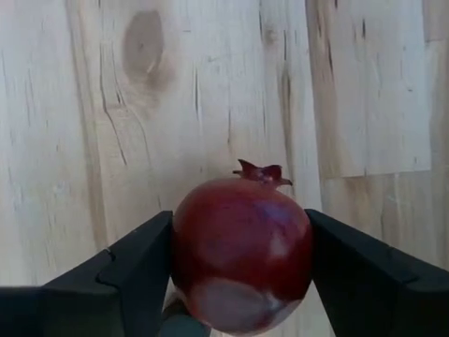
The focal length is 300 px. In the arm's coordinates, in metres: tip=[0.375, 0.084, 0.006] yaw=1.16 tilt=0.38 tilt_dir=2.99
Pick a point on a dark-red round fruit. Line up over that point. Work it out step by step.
Dark-red round fruit: at (242, 248)
Going straight down, the gripper lands at: (242, 220)
Gap right in the picture ~ 0.000 m
Gap up in the picture ~ -0.002 m
Picture right, in the arm's axes = (cos(yaw), sin(yaw)) = (cos(1.16), sin(1.16)) = (0.399, 0.917)
Picture up, in the arm's axes = (-sin(yaw), cos(yaw)) = (-0.917, 0.399)
Move = gap right * picture right + gap up * picture up = 0.000 * (0.399, 0.917) + (-0.002) * (-0.917, 0.399) = (0.002, -0.001) m
Target = tip + move = (0.375, 0.084) + (0.002, -0.001) = (0.377, 0.083) m
Distance to move = sqrt(0.002**2 + (-0.001)**2) = 0.002 m
Already lined up (within 0.02 m)? 0.002 < 0.02, so yes
